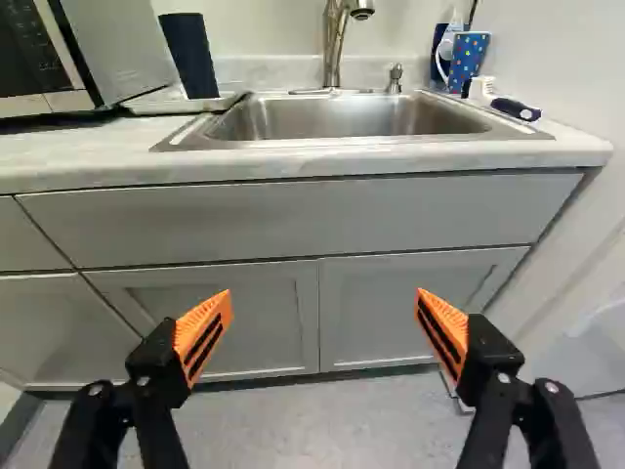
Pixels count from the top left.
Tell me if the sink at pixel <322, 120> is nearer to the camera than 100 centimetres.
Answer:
yes
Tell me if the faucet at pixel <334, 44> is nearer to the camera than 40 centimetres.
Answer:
no
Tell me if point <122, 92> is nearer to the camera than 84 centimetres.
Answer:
yes
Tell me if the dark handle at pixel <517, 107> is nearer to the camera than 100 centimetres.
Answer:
yes
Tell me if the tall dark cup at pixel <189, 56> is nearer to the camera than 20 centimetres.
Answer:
no
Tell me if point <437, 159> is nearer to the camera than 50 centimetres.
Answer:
yes
